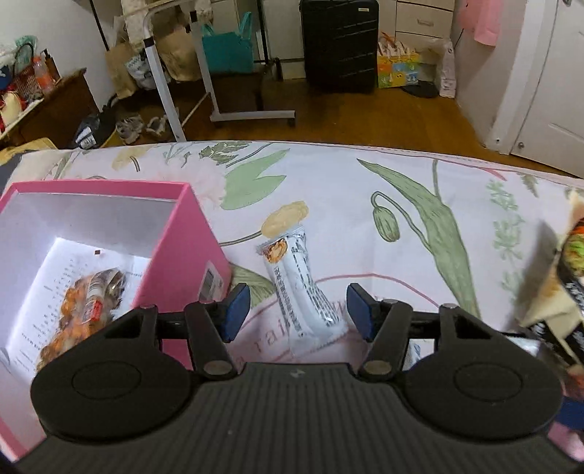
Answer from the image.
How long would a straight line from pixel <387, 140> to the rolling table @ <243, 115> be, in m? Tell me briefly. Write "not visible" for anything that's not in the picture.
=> My estimate is 0.621 m.
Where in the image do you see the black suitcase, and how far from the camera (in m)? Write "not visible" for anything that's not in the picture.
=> <339, 44>, 1.050 m
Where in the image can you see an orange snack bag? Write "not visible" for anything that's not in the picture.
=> <84, 306>
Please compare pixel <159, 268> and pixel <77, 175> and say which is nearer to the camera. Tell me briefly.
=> Looks like pixel <159, 268>.
